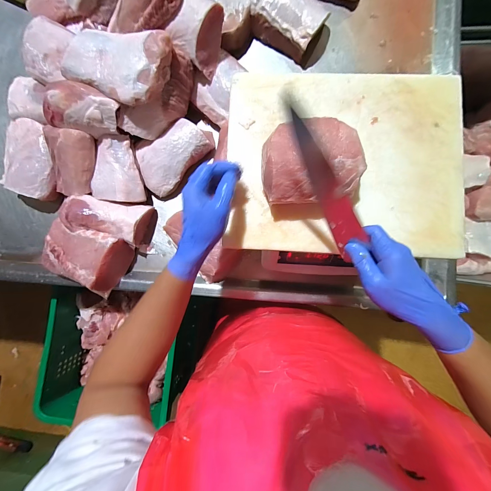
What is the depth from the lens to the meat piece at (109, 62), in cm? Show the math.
Edges: (60, 67), (170, 67)
Real size parallel to the image plane ~ 20.8 cm
Apparent size = 170 - 60 = 110 px
Focal length ~ 250 px
Distance from the camera = focal length * real size / apparent size = 250 * 20.8 / 110 = 47.3 cm
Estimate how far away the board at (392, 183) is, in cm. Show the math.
Edges: (227, 158), (462, 158)
Real size parallel to the image plane ~ 38.1 cm
Apparent size = 462 - 227 = 235 px
Distance from the camera = focal length * real size / apparent size = 250 * 38.1 / 235 = 40.5 cm
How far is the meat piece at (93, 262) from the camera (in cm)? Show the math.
Edges: (46, 235), (125, 273)
Real size parallel to the image plane ~ 19.4 cm
Apparent size = sqrt((125 - 46)**2 + (273 - 235)**2) = 88 px
Distance from the camera = focal length * real size / apparent size = 250 * 19.4 / 88 = 55.1 cm
